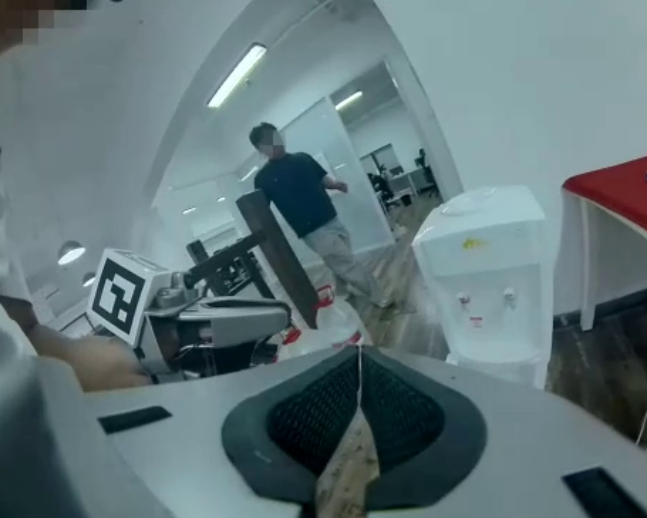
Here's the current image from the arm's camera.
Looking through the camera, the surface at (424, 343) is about 114.7 centimetres away.
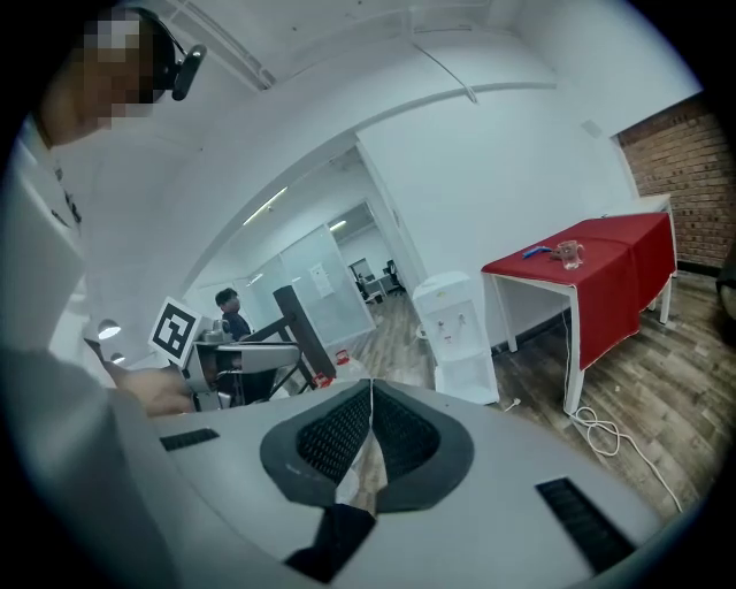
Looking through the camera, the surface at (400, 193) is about 108.1 centimetres away.
